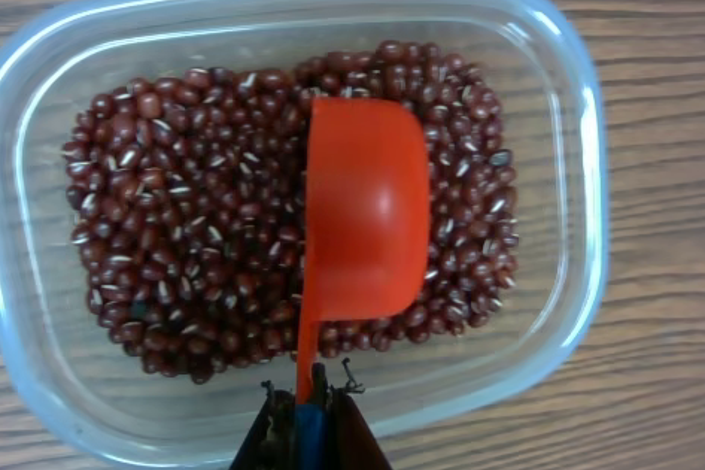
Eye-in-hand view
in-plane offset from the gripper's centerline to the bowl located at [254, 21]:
Left by 3 cm; up by 7 cm.
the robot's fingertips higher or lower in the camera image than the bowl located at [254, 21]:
Lower.
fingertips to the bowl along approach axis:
12 cm.
